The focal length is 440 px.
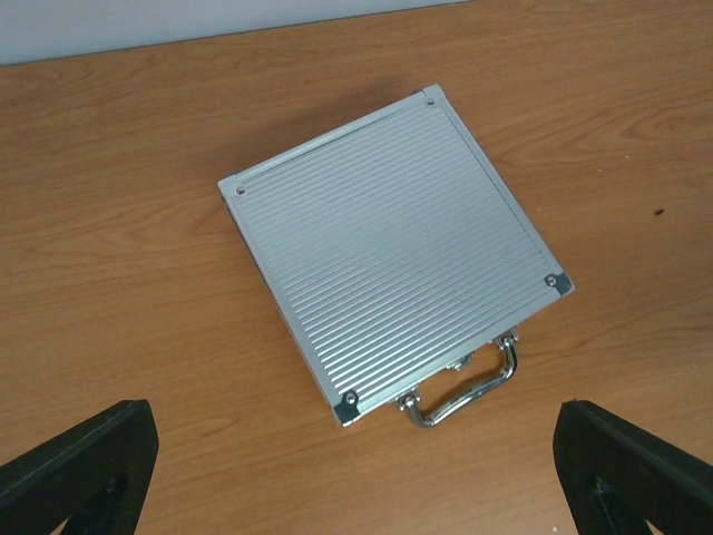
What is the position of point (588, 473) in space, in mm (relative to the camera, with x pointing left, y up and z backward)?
(-45, -39, -82)

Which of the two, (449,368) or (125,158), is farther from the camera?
(125,158)

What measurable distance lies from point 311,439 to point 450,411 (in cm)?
11.4

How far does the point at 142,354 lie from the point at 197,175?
0.548 ft

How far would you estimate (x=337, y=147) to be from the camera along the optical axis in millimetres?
345

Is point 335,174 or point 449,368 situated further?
point 449,368

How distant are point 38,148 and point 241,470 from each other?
13.59 inches

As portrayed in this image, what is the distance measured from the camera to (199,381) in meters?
0.354

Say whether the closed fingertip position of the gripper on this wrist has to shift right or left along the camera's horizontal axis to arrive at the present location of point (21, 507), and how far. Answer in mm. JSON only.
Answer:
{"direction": "left", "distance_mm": 46}

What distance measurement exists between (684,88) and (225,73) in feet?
1.587

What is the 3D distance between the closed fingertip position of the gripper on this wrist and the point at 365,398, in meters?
0.209

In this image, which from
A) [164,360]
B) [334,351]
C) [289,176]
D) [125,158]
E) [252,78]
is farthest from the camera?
[252,78]

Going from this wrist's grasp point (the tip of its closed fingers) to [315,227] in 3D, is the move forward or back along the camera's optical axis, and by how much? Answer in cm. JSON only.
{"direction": "forward", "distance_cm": 23.1}

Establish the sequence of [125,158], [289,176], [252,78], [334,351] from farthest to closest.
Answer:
[252,78]
[125,158]
[289,176]
[334,351]

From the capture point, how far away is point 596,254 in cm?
40.5

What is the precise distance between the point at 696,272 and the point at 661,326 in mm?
68

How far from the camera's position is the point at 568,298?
1.287 ft

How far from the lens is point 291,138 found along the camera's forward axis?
1.376ft

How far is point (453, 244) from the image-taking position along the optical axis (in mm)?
332

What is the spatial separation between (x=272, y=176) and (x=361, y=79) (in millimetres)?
178

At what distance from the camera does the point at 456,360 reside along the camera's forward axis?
0.310m

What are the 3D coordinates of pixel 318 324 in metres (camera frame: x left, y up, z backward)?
(0.024, -0.039, -0.308)

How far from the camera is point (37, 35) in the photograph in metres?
0.406

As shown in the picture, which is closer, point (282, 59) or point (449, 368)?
point (449, 368)

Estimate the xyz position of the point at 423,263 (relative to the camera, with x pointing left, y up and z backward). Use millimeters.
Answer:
(-53, 5, -326)

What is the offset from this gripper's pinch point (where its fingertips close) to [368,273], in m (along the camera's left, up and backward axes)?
(-0.011, 0.032, -0.226)

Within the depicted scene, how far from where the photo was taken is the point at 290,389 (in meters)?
0.357
